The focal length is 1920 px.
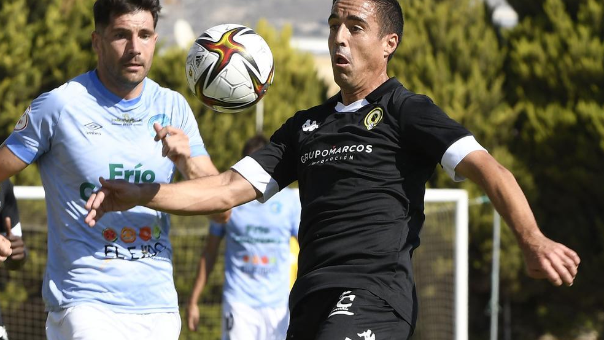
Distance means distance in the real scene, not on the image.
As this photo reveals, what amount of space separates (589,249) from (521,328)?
221 centimetres

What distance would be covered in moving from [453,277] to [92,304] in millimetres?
15051

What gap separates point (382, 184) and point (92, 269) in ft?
5.77

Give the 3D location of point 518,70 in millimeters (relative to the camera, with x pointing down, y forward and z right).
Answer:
(-1333, 25823, 2910)

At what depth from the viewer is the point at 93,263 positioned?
899cm

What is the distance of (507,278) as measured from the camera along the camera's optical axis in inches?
993

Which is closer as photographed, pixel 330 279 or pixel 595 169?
pixel 330 279

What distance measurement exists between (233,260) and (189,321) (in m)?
0.66

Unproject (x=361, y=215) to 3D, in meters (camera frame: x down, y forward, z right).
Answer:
(0.18, 7.84, 0.24)

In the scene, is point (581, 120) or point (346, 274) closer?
point (346, 274)

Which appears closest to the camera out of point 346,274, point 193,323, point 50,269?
point 346,274

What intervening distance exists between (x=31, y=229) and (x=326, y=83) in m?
7.78

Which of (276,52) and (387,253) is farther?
(276,52)

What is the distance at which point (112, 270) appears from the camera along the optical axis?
900cm

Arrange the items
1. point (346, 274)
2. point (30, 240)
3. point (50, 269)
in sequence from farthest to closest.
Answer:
point (30, 240) → point (50, 269) → point (346, 274)

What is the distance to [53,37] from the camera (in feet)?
79.9

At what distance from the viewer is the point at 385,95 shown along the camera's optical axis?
321 inches

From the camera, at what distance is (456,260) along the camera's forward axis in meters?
19.3

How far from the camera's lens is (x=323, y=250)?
26.0 ft

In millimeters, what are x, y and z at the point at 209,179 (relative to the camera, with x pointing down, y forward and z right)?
(41, 8325, -401)

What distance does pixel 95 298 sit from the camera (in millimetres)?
8915

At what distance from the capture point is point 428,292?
23.9 metres

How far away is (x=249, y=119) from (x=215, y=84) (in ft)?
55.2
